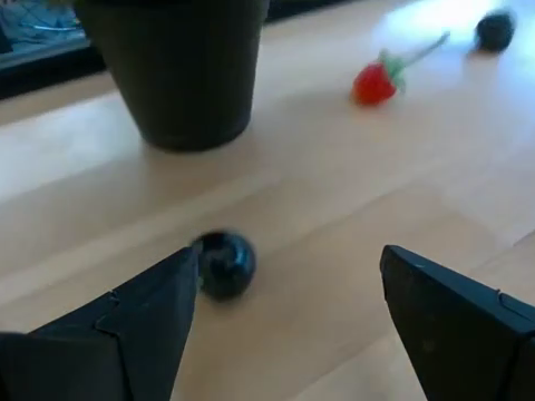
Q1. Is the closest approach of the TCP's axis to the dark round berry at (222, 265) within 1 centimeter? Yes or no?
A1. No

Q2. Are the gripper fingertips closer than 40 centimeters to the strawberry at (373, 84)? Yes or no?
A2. Yes

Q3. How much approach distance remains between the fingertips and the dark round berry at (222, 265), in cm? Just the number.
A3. 1.5

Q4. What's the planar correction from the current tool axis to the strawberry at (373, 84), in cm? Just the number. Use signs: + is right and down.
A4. (6.5, -4.9)

